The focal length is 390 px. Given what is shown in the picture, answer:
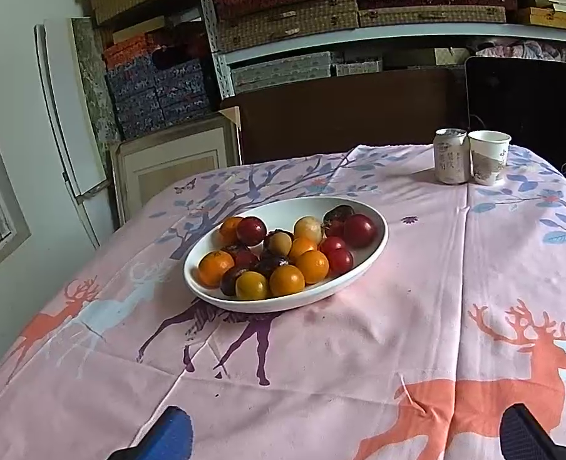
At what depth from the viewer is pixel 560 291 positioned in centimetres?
31.9

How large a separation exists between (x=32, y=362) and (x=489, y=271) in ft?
1.917

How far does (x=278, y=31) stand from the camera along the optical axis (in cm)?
132.6

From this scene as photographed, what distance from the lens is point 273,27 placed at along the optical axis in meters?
1.323

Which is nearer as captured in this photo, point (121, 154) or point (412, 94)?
point (412, 94)

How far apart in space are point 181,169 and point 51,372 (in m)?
1.264

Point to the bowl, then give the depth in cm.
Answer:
(364,265), 38.7 cm

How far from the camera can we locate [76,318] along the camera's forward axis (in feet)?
1.632

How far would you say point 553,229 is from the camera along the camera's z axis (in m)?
0.409

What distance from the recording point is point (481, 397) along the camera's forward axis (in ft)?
0.797

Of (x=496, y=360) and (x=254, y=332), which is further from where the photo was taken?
(x=254, y=332)

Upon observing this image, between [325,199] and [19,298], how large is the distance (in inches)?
51.24

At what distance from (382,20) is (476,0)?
368 millimetres

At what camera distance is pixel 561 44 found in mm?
1100

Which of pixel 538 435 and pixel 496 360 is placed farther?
pixel 496 360

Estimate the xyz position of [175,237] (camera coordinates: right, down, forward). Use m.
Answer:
(-0.189, 0.008, 0.661)

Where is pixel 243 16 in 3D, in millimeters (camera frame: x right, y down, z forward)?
(-181, -830, 1327)

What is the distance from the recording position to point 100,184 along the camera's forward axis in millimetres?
1686
